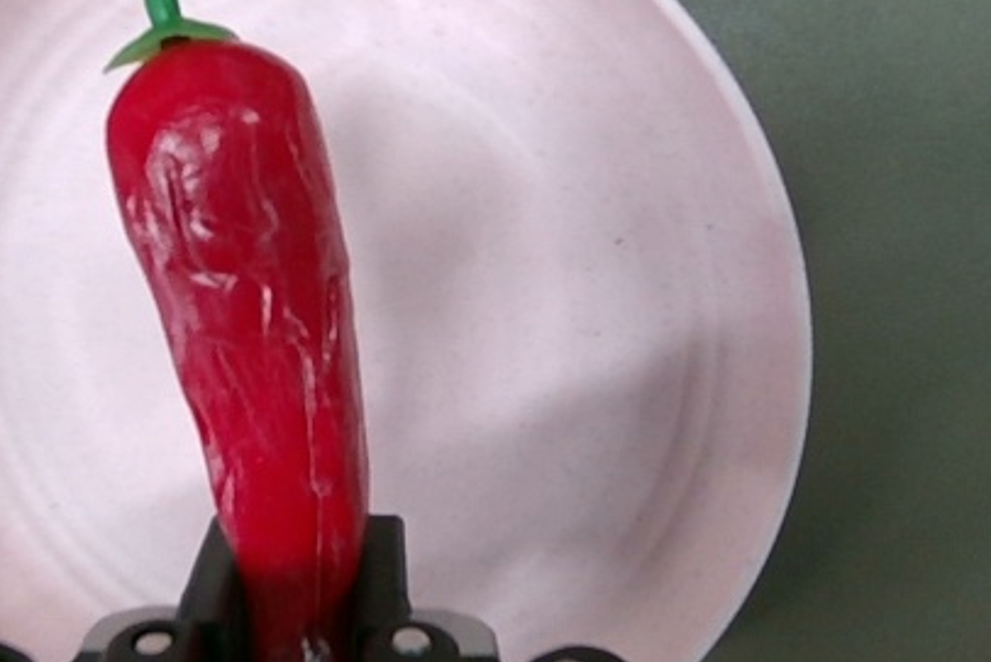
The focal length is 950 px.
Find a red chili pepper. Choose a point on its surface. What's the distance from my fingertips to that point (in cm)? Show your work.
Where the fingertips would meet: at (304, 571), depth ≈ 16.4 cm
Red chili pepper: at (223, 179), depth ≈ 12.7 cm
Forward = object depth − fingertip depth = 12.7 − 16.4 = -3.7 cm
Right of the fingertips ≈ -0.9 cm
Down from the fingertips ≈ -6.7 cm
Distance = √(forward² + right² + down²) = √((-3.7)² + (-0.9)² + (-6.7)²) = 7.7 cm
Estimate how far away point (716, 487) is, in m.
0.178
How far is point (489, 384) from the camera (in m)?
0.196
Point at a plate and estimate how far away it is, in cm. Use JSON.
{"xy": [582, 277], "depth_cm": 18.9}
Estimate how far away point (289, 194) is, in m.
0.130
